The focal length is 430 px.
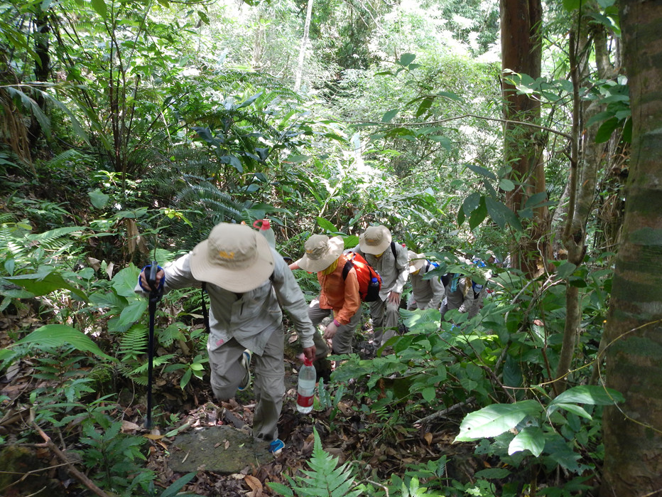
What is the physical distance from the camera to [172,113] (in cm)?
700

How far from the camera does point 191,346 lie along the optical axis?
469 cm

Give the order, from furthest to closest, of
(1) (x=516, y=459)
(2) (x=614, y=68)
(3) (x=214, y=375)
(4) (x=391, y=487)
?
(3) (x=214, y=375) > (2) (x=614, y=68) > (4) (x=391, y=487) > (1) (x=516, y=459)

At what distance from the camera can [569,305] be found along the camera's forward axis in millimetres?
2324

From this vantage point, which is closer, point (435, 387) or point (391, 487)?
point (391, 487)

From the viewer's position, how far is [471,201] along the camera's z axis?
2149 mm

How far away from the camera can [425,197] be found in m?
9.35

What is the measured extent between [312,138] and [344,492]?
8062 millimetres

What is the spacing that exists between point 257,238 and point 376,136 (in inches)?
52.6

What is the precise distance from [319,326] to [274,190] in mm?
3076

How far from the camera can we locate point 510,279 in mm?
3209

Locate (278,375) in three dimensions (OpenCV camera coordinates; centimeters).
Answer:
(-49, 117, 394)

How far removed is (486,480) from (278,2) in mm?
17919

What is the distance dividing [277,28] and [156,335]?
16.2 m

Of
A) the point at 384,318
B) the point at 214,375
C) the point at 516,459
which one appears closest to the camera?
the point at 516,459

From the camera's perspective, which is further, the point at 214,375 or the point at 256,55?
the point at 256,55

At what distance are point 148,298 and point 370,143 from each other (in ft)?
25.7

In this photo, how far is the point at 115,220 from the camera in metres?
5.55

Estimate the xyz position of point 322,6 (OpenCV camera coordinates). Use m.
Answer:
(-0.37, -10.98, 19.47)

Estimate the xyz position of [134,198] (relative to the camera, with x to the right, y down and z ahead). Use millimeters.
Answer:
(-2836, -718, 6200)

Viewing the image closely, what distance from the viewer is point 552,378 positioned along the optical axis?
7.90ft

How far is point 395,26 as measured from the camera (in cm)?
1716
